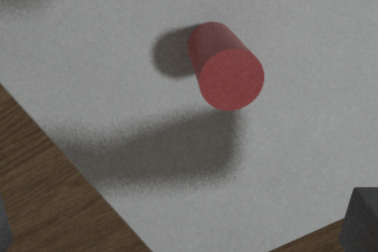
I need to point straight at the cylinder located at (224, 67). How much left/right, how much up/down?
right: 1.5 cm and up: 3.2 cm
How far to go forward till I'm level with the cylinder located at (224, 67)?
2.8 cm
